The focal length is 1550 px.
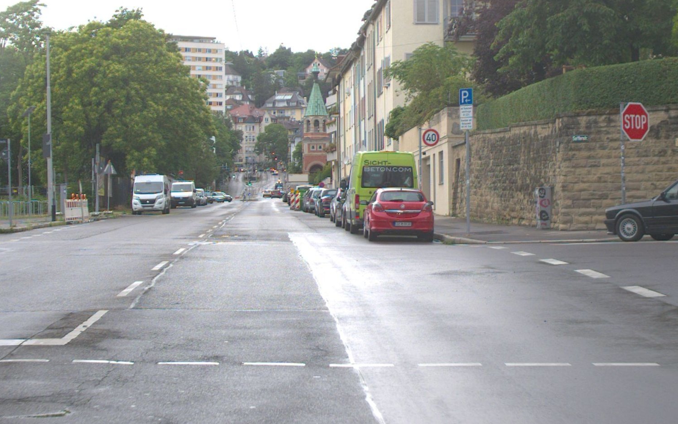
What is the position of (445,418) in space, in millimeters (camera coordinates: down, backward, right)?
(1331, -10114, 692)

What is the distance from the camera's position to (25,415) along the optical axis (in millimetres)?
10180

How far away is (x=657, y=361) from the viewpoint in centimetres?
1317

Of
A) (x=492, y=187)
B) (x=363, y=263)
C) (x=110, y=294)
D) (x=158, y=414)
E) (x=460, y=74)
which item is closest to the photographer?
(x=158, y=414)

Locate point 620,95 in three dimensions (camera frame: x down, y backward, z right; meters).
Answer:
(-2.93, -39.37, 7.12)

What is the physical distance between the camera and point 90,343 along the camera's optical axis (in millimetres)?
14183

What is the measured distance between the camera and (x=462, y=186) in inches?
2505

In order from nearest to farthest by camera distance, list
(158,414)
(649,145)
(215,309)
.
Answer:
(158,414) < (215,309) < (649,145)

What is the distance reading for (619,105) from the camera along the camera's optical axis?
129 ft

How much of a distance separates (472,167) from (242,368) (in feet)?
166

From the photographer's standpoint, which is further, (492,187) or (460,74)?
(460,74)

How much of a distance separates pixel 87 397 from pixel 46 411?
0.57 metres

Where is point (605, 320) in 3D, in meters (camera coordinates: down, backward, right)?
(1.16, -16.66, 2.85)

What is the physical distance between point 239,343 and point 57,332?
1.93 m

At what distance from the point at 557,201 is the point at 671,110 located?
4258 mm

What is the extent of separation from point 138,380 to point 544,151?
3443cm

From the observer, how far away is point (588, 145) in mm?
39568

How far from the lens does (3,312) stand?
17.9 metres

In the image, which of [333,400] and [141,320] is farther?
[141,320]

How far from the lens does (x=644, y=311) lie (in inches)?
700

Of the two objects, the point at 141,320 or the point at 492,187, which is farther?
the point at 492,187

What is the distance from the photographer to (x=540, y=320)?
16745 mm

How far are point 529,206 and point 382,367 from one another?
3471cm
